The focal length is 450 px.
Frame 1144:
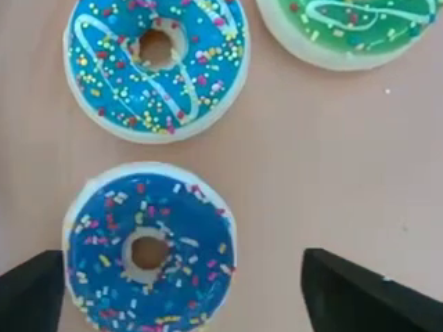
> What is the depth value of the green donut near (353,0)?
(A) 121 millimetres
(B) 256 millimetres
A
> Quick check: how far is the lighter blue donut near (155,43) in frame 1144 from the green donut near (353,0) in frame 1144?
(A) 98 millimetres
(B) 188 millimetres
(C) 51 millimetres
C
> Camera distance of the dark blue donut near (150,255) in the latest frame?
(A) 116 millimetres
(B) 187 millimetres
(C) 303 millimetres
A
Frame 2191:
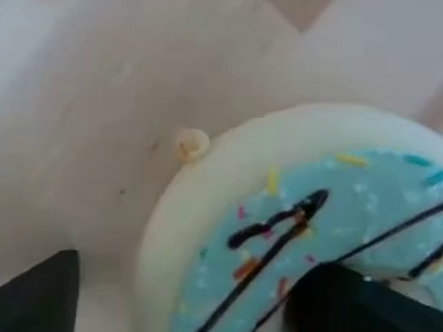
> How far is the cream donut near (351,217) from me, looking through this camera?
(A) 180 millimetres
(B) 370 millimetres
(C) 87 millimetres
C
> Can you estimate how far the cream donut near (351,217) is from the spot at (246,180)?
20 millimetres
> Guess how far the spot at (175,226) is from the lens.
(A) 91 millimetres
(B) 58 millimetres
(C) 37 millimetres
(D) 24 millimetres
A
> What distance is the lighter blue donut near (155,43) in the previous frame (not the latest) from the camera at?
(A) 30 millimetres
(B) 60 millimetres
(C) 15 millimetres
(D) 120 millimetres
D
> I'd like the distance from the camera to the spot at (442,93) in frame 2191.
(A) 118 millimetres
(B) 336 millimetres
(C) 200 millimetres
A
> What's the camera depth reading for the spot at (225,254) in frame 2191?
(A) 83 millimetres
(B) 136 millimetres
A
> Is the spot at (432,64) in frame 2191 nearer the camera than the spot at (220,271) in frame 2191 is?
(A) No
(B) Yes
A
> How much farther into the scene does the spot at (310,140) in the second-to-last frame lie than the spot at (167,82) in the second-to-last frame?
24 millimetres
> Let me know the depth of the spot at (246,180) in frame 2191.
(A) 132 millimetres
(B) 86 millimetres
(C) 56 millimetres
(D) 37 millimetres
B
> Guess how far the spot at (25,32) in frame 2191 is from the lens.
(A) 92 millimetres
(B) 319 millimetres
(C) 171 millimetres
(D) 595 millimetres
A
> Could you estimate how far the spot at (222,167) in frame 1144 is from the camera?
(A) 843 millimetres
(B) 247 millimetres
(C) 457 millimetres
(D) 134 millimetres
D
